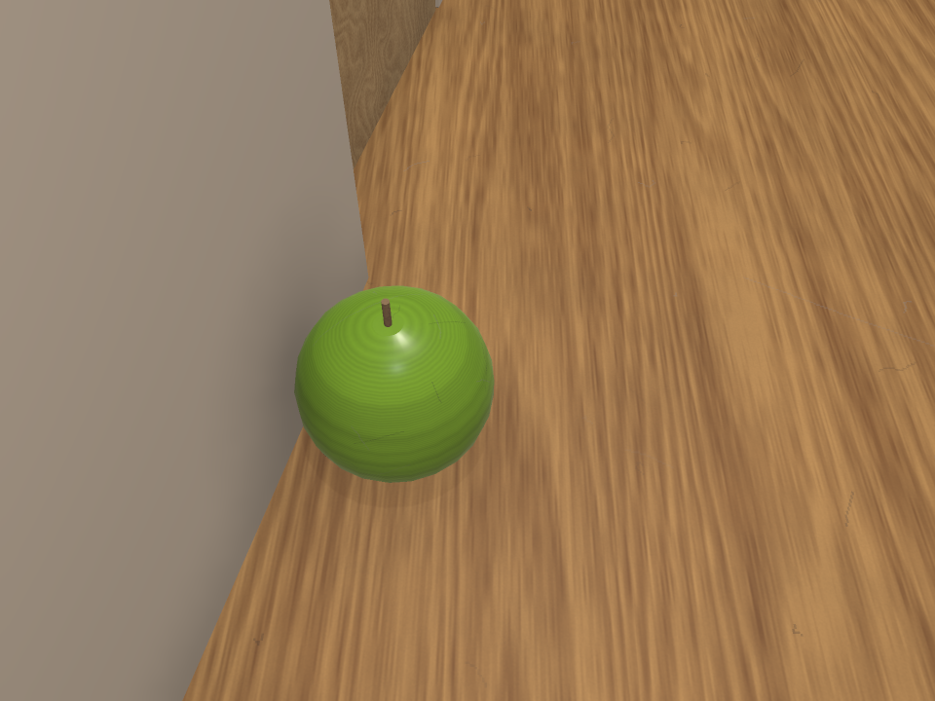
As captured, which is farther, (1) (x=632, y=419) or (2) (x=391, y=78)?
(2) (x=391, y=78)

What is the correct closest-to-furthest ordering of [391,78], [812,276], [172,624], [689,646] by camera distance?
[172,624] → [689,646] → [812,276] → [391,78]

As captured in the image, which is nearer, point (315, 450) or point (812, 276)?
point (315, 450)

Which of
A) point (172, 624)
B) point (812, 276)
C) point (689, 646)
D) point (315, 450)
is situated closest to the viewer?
point (172, 624)

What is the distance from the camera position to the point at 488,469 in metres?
0.287

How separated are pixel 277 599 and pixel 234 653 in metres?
0.020

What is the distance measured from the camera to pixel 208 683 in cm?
24.2

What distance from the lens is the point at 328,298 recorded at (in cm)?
30.0

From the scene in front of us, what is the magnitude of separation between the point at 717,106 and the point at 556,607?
0.280 metres

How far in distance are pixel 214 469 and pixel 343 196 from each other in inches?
4.44

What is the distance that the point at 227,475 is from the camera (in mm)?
241

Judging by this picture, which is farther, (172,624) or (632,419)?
(632,419)

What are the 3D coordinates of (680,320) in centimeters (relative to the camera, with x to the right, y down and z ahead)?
(8.5, -1.2, 32.9)

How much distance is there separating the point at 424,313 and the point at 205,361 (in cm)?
6.9

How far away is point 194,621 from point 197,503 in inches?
1.52

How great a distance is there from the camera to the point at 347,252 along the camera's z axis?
1.022ft

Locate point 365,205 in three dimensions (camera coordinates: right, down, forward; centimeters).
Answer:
(-4.6, -6.6, 37.3)

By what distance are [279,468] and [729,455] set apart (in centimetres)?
15.7

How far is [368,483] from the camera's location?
283 millimetres

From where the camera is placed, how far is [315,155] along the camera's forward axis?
26.2 centimetres

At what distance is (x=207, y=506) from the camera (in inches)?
9.12

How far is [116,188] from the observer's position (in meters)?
0.163

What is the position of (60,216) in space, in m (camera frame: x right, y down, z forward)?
(-0.073, -0.024, 0.148)
